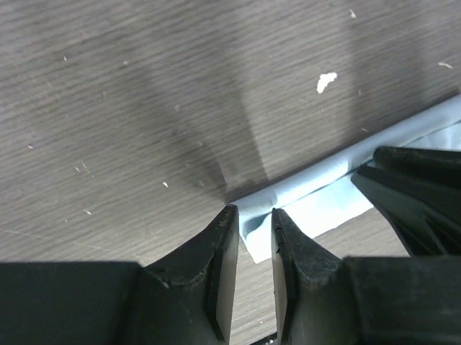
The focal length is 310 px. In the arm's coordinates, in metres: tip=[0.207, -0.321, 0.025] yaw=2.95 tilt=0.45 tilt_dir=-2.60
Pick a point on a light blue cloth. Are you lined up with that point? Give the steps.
Light blue cloth: at (318, 197)
Spot straight below the gripper: (249, 204)
Error right in the picture ≈ 0.038 m
Error up in the picture ≈ -0.004 m
Picture right, in the arm's axes = (cos(yaw), sin(yaw)) = (cos(2.95), sin(2.95)) = (-0.982, 0.190)
Picture up, in the arm's axes = (-sin(yaw), cos(yaw)) = (-0.190, -0.982)
Move = error right · picture right + error up · picture up = 0.038 · (-0.982, 0.190) + (-0.004) · (-0.190, -0.982) = (-0.037, 0.011) m
New position = tip + move = (0.207, -0.321) + (-0.037, 0.011) = (0.170, -0.310) m
Distance to move = √((-0.037)² + 0.011²) = 0.039 m
Lined up (within 0.02 m)? 0.039 ≥ 0.02, so no
